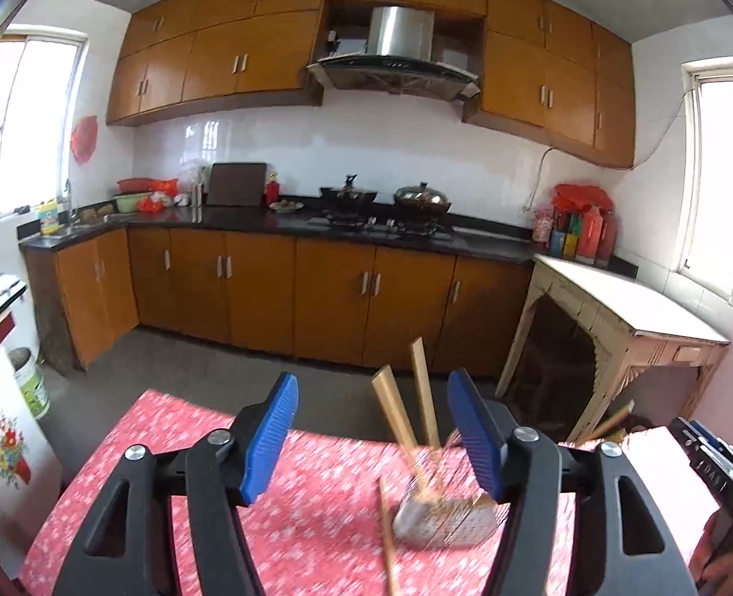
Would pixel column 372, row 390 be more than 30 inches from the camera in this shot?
Yes.
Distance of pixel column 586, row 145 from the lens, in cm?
123
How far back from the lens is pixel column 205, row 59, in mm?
1173
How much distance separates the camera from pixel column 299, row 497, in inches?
14
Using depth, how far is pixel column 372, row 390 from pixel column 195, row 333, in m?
1.09
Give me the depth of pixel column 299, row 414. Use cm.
128
